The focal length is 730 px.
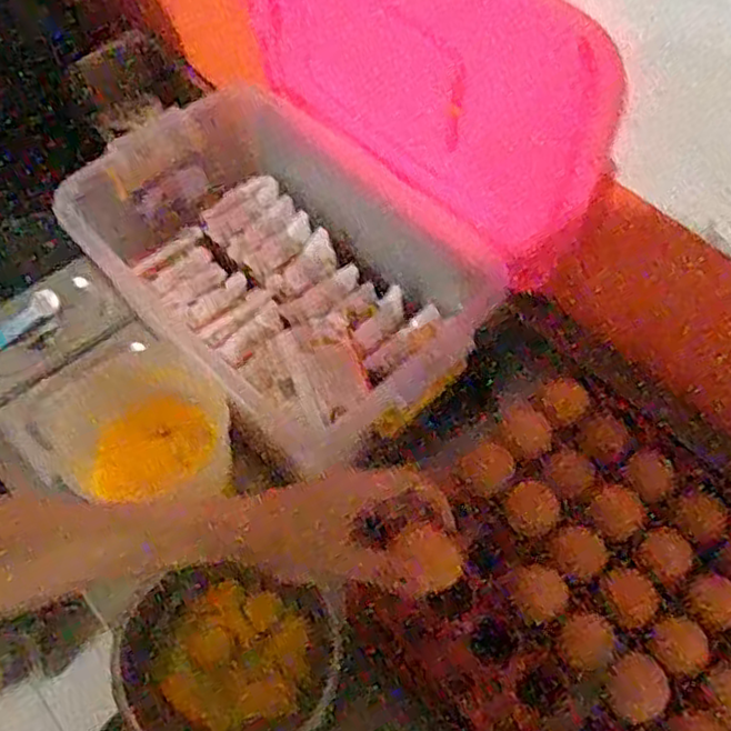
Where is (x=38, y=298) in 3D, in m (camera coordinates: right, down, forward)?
(-0.385, -0.079, 0.864)

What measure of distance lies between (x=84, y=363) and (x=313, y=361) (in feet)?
0.87

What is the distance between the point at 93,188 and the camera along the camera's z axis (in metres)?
0.85

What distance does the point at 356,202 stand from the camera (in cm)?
91.4

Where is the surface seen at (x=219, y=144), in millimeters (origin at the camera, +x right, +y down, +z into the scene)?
(-188, -283, 943)

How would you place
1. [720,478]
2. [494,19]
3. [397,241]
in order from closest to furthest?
[720,478] → [494,19] → [397,241]

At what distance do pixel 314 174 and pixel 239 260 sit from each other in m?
0.15

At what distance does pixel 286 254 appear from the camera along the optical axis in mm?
916

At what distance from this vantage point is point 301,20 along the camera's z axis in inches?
32.99

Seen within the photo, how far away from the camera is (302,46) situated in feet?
2.83

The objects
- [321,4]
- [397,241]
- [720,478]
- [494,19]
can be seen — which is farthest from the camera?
[397,241]

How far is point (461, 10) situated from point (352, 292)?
1.070 feet

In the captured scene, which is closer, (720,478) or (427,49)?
(720,478)

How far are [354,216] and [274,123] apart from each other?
0.16 meters

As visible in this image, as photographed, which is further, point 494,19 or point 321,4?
point 321,4

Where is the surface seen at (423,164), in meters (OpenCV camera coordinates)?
(0.068, -0.234, 0.856)

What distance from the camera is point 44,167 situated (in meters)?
0.78

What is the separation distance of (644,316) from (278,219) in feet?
1.56

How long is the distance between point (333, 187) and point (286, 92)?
0.13m

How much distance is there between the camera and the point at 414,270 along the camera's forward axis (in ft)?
2.96

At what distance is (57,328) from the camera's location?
883 millimetres

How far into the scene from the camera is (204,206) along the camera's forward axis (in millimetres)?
972
